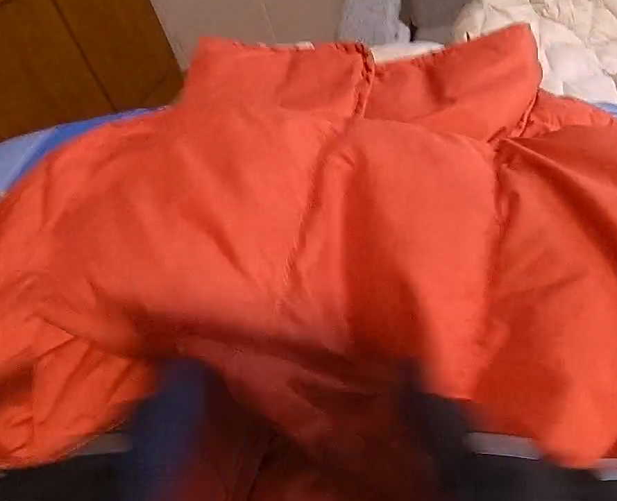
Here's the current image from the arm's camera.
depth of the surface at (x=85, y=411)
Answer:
14.4 centimetres
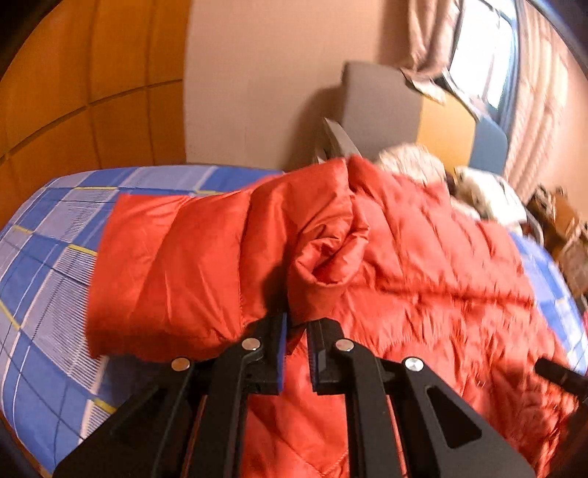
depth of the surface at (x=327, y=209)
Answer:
10.5 centimetres
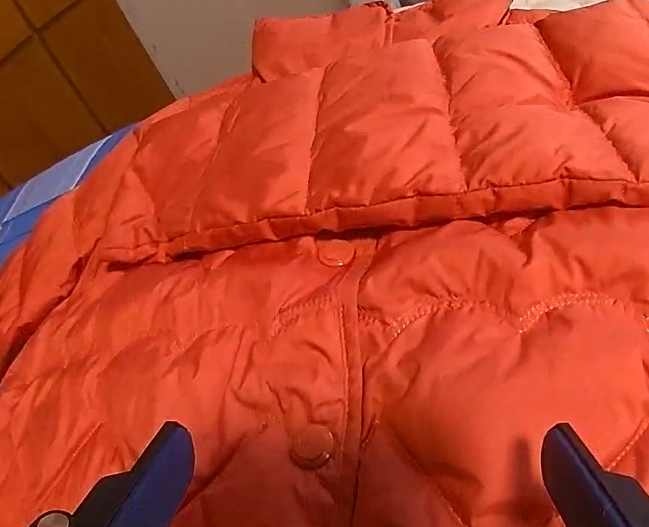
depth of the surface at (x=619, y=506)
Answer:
6.6 centimetres
